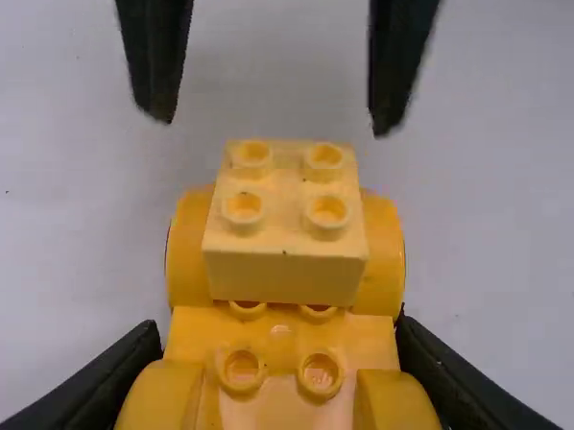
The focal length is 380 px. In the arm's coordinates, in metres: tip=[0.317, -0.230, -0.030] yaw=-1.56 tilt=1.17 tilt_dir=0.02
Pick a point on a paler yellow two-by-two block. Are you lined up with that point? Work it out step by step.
Paler yellow two-by-two block: pixel (284, 224)
Going straight down, the gripper lands at: (276, 339)
Offset right in the image ≈ 0.003 m
Offset up in the image ≈ 0.011 m
Image right, in the arm's axes = (cos(yaw), sin(yaw)) = (cos(-1.56), sin(-1.56)) = (0.011, -1.000)
Image up, in the arm's axes = (-sin(yaw), cos(yaw)) = (1.000, 0.011)
Move = offset right * image right + offset up * image up = 0.003 * (0.011, -1.000) + 0.011 * (1.000, 0.011) = (0.011, -0.003) m
New position = tip + move = (0.317, -0.230) + (0.011, -0.003) = (0.328, -0.233) m
Distance to move = sqrt(0.011^2 + (-0.003)^2) = 0.011 m
Lined up (within 0.02 m)? 0.011 < 0.02, so yes
